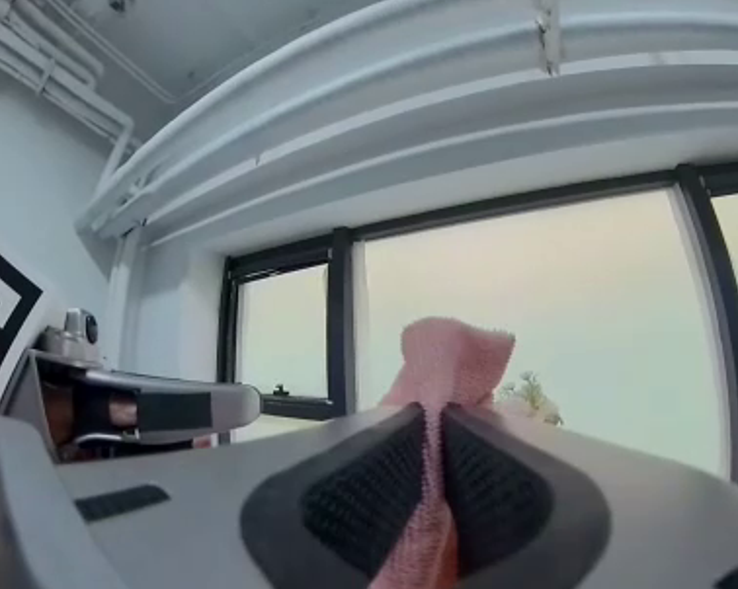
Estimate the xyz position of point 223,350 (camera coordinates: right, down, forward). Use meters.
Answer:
(-0.934, 0.360, 1.870)

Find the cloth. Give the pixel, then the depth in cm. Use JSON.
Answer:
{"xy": [451, 365], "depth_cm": 10.9}

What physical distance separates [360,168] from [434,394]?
1.28m

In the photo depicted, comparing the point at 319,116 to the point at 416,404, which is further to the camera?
the point at 319,116

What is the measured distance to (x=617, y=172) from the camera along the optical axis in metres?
0.89

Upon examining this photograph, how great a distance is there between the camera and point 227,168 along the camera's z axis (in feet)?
4.33

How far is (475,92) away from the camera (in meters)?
0.89

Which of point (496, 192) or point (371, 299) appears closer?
point (496, 192)

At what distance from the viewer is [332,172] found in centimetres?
130.7

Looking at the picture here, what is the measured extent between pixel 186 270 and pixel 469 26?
1.93 meters

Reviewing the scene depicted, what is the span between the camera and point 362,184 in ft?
3.98

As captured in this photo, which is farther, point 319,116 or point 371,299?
point 371,299

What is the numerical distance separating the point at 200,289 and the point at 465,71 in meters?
1.85

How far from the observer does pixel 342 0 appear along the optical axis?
4.645ft

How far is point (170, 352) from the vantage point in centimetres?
169.6

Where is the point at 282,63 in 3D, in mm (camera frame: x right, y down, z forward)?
(-314, -725, 793)

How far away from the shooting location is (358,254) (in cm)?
155.6

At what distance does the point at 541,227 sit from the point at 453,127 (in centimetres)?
58.3
